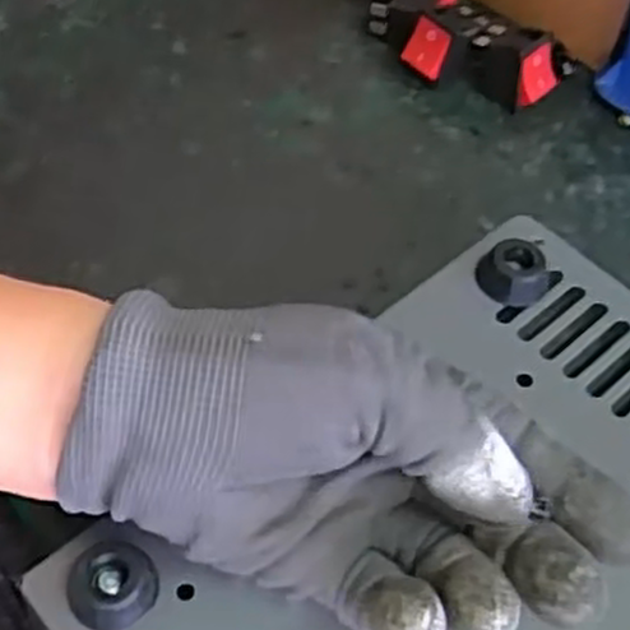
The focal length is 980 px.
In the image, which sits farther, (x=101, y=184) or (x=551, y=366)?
(x=101, y=184)

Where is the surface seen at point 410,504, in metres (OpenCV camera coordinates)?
(0.027, 0.054, 0.288)

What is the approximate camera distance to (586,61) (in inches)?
18.48

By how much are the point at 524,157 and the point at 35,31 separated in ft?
0.785

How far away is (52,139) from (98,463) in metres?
0.208

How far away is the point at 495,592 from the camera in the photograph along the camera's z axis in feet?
0.802

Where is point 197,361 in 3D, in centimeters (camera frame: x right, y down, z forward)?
(-3.0, 1.2, 25.0)

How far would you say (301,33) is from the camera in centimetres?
47.4

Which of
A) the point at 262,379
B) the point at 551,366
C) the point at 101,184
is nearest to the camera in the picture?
the point at 262,379

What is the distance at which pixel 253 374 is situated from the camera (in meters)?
0.248

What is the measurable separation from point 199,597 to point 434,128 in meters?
0.239

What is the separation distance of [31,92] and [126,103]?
45 mm

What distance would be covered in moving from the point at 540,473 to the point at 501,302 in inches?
3.92

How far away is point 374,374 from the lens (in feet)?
0.829

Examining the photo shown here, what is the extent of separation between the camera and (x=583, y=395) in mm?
343

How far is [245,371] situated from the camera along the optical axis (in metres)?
0.248

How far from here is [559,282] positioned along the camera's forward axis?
37.0cm

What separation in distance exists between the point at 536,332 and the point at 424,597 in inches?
5.42

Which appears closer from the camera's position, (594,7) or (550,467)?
(550,467)

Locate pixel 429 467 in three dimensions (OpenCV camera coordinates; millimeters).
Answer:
(28, 38, 255)

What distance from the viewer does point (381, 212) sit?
40.1 centimetres

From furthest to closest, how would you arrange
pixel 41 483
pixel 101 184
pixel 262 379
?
pixel 101 184 → pixel 41 483 → pixel 262 379

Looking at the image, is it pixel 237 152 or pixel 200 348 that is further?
pixel 237 152
